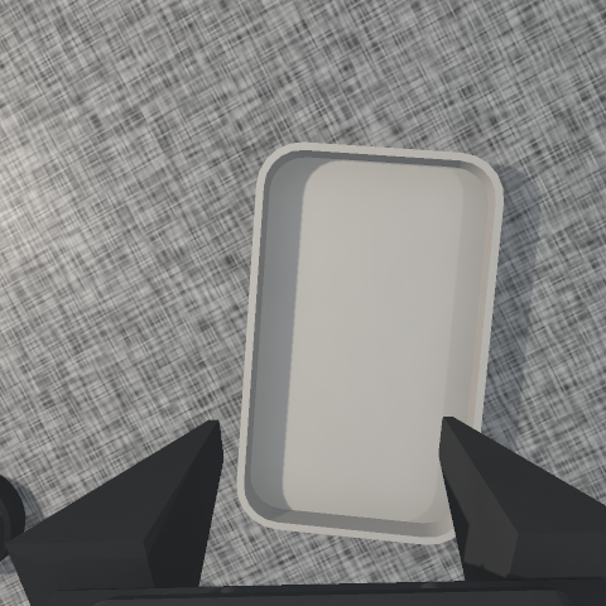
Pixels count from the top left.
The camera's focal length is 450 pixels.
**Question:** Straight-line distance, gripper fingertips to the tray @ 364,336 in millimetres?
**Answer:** 242 millimetres

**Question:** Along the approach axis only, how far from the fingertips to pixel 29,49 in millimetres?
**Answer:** 328 millimetres

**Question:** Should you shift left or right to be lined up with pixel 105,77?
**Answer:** Left

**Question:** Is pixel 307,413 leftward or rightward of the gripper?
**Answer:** Left

